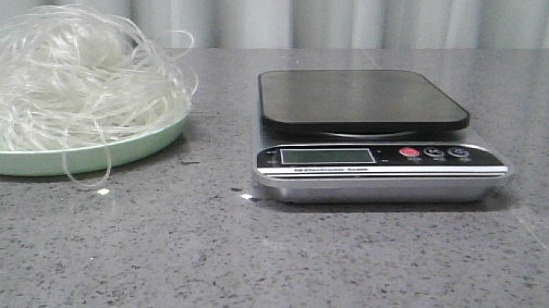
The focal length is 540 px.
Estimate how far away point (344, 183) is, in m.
0.288
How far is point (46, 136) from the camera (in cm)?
34.5
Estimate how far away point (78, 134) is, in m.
0.348
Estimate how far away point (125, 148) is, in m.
0.345
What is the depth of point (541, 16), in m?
0.783
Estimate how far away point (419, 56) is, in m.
0.823
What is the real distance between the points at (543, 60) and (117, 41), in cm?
63.5
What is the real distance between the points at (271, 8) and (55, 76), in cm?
46.1
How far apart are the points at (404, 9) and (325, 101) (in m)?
0.179
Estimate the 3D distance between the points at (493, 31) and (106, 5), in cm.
57.3
